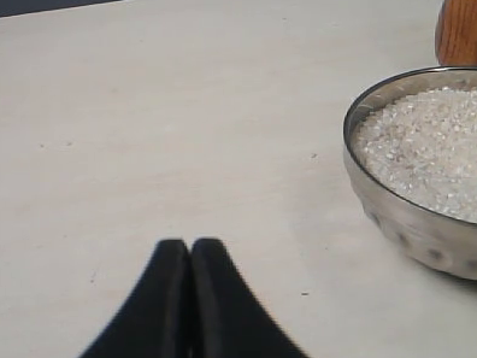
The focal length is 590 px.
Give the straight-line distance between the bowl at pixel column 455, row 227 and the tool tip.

Approx. 18.5 centimetres

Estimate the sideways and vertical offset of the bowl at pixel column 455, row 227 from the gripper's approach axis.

Right by 11.8 centimetres / down by 6.1 centimetres

